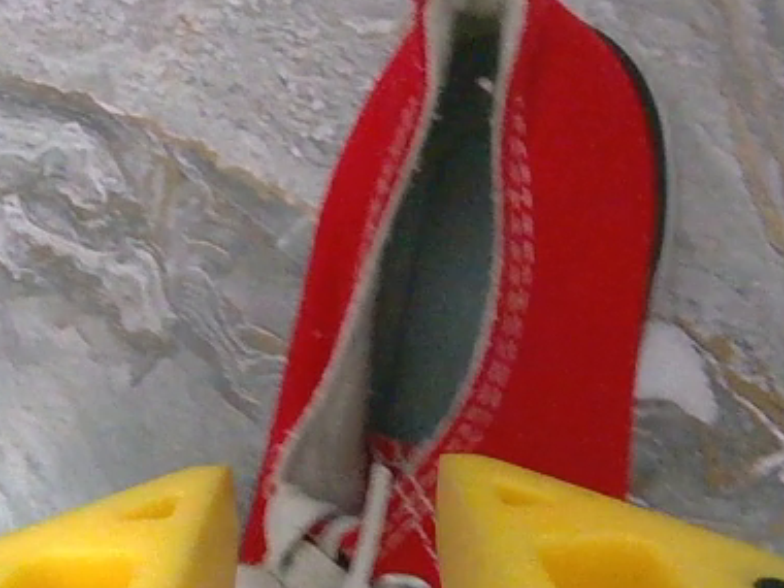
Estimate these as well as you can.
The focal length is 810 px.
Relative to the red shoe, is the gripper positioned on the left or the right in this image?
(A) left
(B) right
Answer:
(A) left
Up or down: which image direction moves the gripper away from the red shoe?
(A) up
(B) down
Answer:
(B) down
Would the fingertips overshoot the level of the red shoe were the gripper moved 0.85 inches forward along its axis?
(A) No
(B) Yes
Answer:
(A) No
